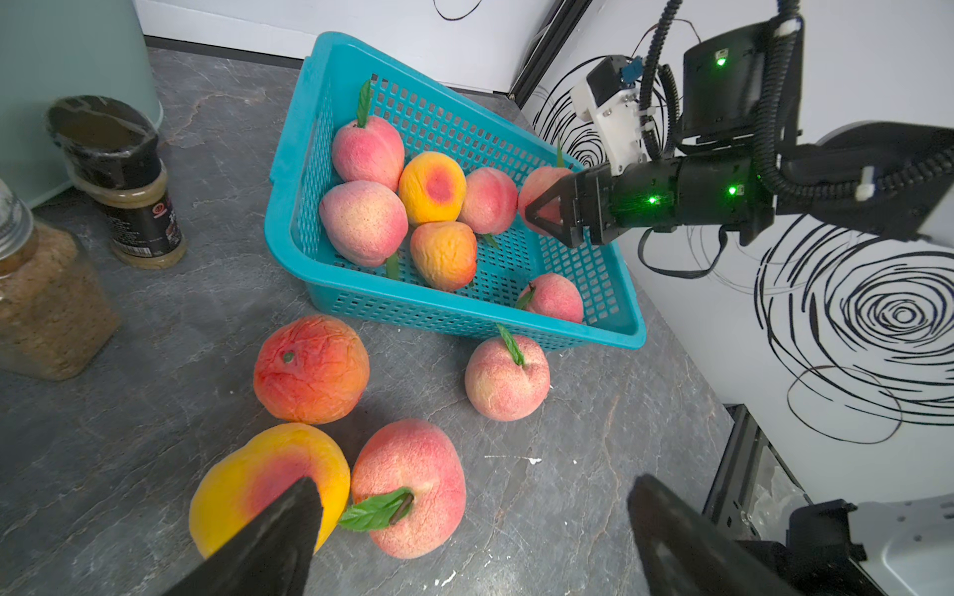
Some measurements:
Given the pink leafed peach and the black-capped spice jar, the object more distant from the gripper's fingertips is the black-capped spice jar.
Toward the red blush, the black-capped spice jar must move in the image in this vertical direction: down.
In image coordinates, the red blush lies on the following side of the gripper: left.
